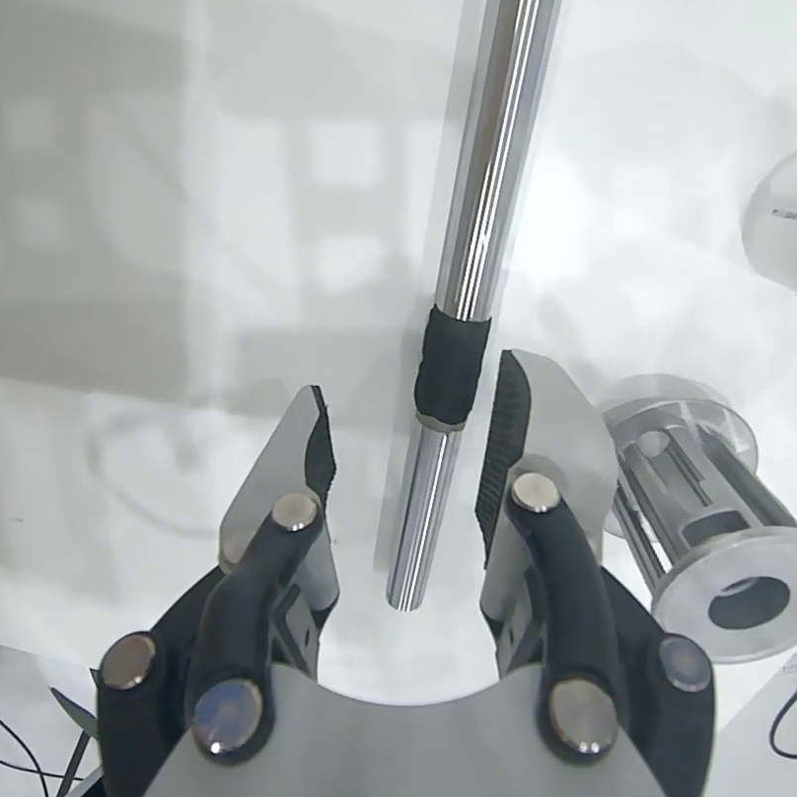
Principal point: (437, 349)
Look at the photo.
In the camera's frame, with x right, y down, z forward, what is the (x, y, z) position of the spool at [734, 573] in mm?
(71, 48, 109)
